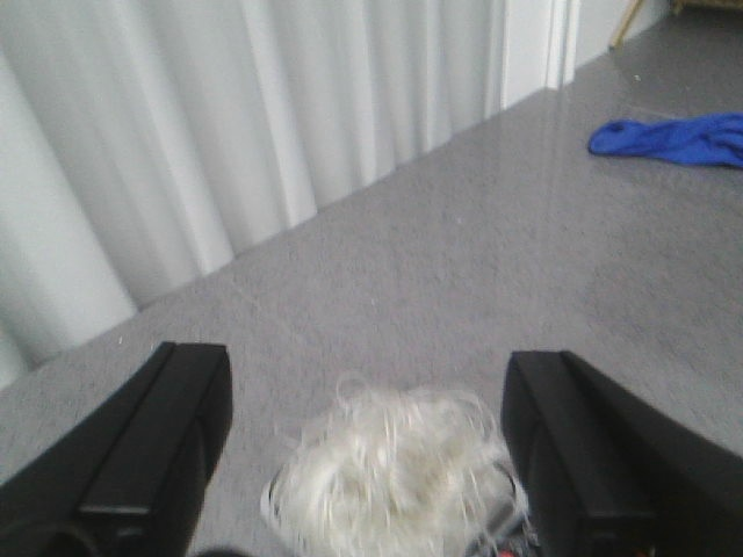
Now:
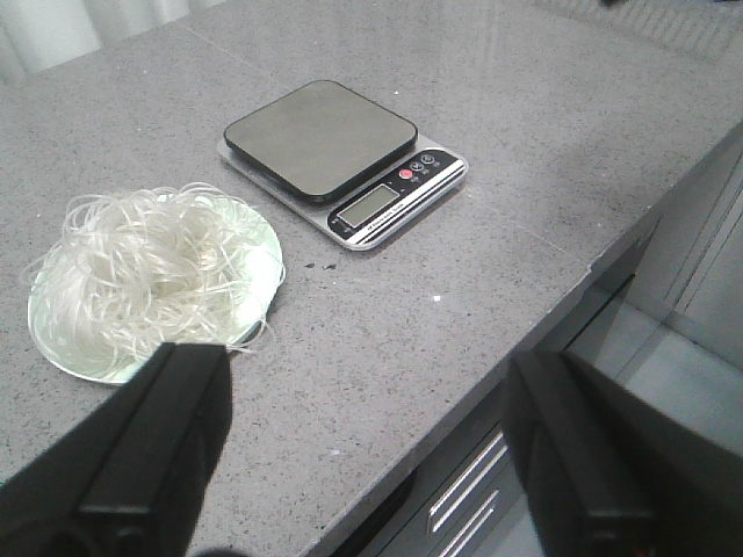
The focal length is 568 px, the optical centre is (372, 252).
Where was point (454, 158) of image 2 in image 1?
hidden
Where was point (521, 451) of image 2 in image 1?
on the gripper
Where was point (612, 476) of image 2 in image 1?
on the gripper
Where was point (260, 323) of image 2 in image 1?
out of view
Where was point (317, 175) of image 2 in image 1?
out of view
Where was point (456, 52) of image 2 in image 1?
[539, 318]
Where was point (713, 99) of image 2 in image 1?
out of view
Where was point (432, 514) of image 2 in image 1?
out of view
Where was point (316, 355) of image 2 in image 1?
out of view
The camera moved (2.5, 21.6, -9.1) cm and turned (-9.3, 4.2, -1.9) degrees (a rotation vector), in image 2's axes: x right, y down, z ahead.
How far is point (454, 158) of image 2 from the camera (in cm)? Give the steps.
In image 1: hidden, so can't triangulate
Depth: about 50.8 cm
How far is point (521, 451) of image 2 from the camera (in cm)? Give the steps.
In image 1: it moves with the camera, so can't triangulate
Depth: about 10.0 cm
